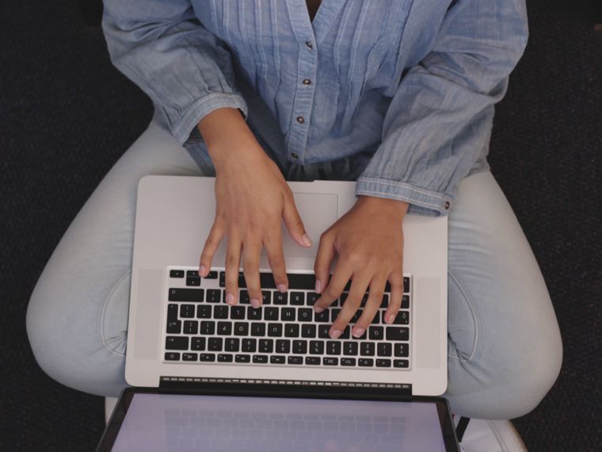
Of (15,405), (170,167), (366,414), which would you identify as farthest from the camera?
(15,405)

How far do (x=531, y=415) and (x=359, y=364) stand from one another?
0.61m

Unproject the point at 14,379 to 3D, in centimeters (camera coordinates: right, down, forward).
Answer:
(-60, 32, 132)

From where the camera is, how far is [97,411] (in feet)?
4.27

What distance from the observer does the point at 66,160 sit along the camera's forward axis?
1446 mm

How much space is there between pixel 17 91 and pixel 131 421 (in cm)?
100

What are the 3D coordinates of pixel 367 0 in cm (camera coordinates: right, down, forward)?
(8, -27, 75)

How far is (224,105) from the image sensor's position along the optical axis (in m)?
0.87

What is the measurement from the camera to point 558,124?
143cm

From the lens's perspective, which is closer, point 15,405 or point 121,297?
point 121,297

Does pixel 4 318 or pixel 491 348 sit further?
pixel 4 318

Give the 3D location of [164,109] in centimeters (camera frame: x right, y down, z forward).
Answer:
(-20, -17, 91)

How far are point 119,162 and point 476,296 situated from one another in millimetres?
582

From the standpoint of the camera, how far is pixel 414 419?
812 mm

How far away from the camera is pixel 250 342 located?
2.86ft

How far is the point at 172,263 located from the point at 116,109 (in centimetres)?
73

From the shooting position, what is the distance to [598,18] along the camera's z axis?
1.47 meters

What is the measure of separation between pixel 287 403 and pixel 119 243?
13.3 inches

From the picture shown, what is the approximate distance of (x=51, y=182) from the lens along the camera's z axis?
1.43m

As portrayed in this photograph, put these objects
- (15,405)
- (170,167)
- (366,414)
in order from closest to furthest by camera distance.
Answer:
(366,414) < (170,167) < (15,405)

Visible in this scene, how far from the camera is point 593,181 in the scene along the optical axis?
4.57ft

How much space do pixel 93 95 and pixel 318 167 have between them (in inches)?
29.8
